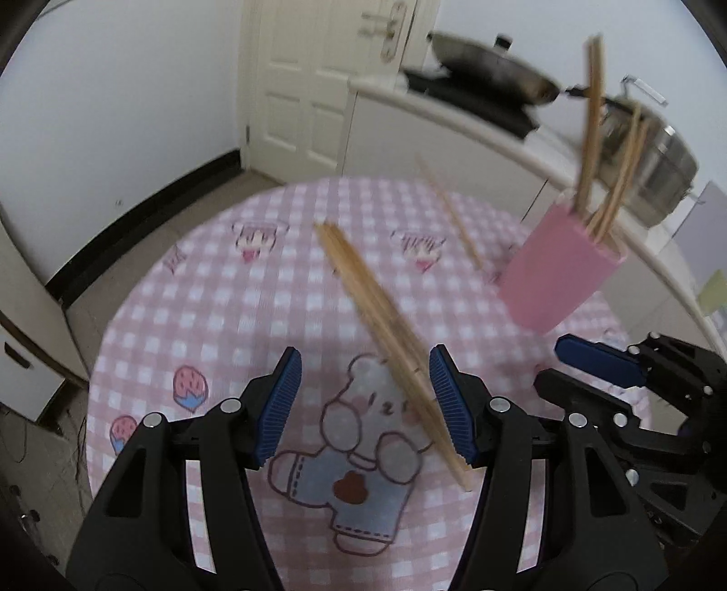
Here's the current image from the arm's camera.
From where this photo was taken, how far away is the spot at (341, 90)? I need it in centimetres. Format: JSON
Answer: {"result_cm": 93.6}
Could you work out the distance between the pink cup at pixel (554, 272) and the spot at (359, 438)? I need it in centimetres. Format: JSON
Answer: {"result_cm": 18.4}
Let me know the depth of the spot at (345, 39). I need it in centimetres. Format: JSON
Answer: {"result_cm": 76.7}
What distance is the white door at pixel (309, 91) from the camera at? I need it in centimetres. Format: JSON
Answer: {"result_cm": 100.5}
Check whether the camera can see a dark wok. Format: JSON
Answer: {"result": true}
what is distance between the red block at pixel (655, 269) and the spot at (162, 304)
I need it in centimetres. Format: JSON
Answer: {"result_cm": null}
